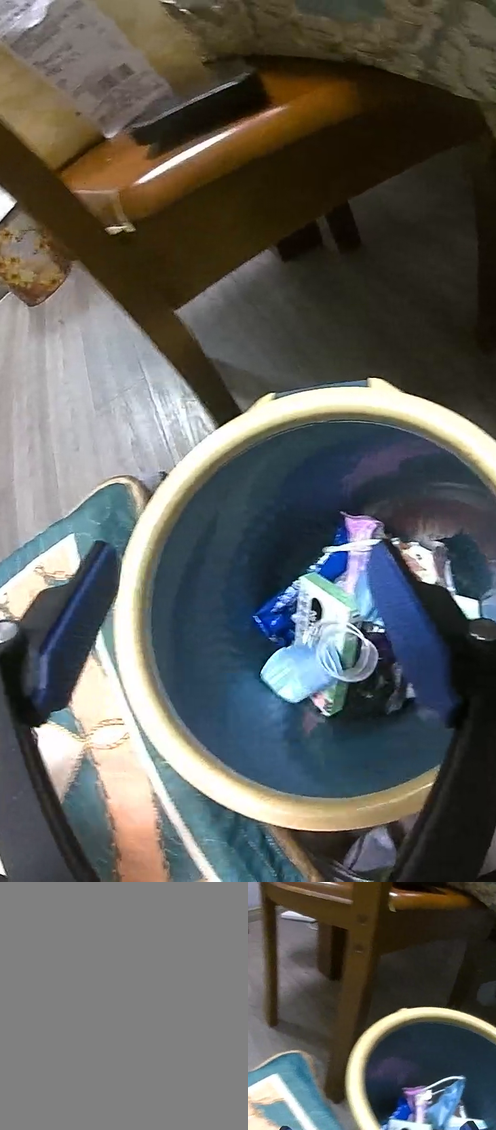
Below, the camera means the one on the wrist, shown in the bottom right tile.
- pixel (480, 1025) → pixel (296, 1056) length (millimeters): 267
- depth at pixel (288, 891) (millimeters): 393
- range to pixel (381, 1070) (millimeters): 366
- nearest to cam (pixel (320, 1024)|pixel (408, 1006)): pixel (320, 1024)
